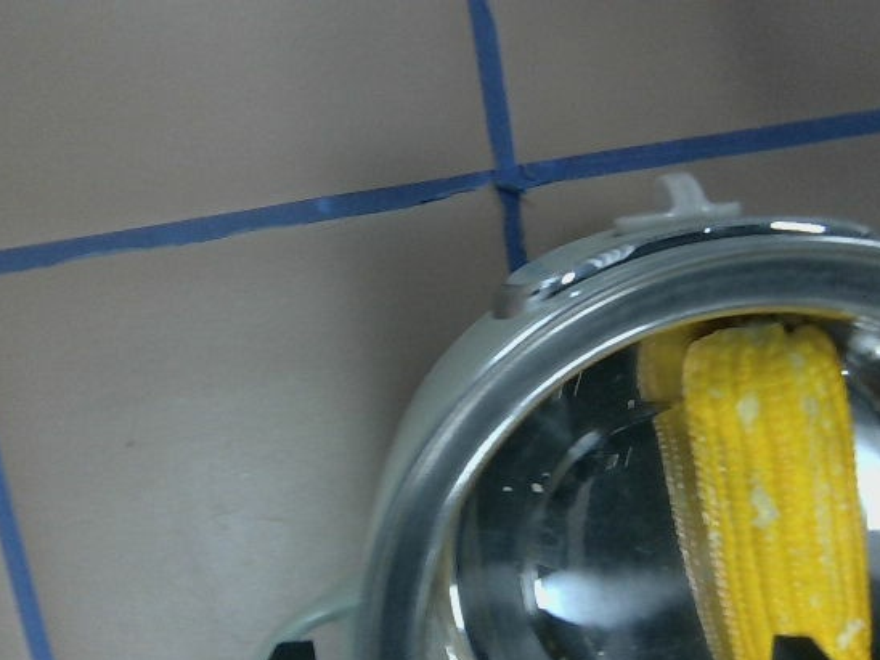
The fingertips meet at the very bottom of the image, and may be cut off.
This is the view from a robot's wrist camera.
How far is the corn @ <758, 434> from the fingertips, broken down into sideways, up-down and forward-back, in millimetres? Just the number. Use signs: + is right and up and forward. Answer: [83, 32, 98]
